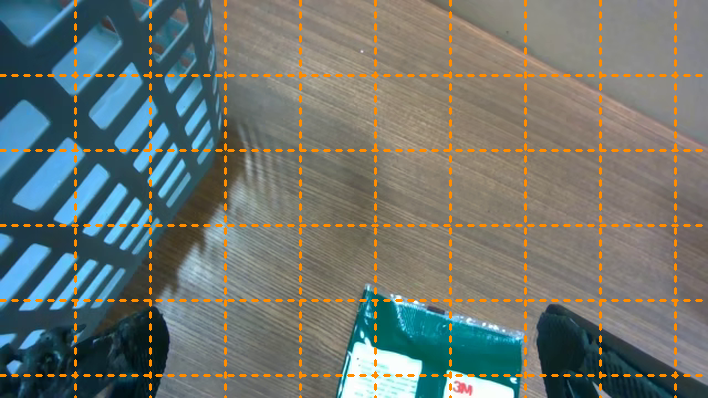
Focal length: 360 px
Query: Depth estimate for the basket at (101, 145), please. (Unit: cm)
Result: About 14.4 centimeters from the camera.
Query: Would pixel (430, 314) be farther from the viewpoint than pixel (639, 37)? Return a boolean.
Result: false
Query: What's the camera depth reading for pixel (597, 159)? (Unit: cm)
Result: I'd estimate 37.6 centimeters.
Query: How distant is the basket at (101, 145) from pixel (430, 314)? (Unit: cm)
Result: Looks like 24.9 centimeters.
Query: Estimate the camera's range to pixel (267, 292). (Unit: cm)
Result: Maybe 28.1 centimeters.
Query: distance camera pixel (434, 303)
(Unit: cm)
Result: It's roughly 29.8 centimeters from the lens.
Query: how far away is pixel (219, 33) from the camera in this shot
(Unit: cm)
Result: 35.8 centimeters, roughly.
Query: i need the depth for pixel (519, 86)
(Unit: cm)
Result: Around 39.3 centimeters.
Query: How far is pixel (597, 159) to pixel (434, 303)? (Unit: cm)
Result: The distance is about 24.2 centimeters.
